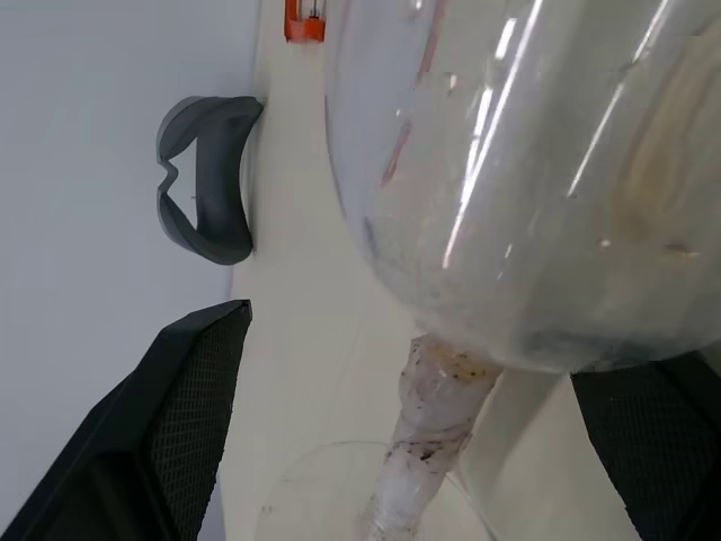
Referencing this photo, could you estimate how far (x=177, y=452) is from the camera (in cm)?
6.3

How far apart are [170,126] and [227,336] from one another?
40.7 cm

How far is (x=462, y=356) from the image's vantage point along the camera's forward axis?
8.3 cm

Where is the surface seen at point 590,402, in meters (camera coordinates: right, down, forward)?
(0.045, 0.024, 0.083)

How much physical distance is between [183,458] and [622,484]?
7.3 cm

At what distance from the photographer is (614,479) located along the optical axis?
0.08 meters

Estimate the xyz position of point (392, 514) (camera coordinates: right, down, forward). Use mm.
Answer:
(11, 68, 125)

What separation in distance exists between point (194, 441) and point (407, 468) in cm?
6.6

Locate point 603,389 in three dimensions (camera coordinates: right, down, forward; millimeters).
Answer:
(45, 20, 79)

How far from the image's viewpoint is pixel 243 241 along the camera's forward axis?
47.0 centimetres

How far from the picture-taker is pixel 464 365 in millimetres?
87

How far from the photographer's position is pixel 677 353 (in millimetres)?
67

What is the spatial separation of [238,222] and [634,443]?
441 millimetres

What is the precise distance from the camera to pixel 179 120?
42.5 centimetres

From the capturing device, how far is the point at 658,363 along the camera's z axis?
0.07 m

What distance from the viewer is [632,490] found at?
73 mm

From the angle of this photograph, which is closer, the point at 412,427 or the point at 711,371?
the point at 711,371

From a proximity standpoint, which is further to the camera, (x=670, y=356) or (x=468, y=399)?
(x=468, y=399)

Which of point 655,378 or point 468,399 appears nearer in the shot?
point 655,378

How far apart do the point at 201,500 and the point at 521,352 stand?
57 mm
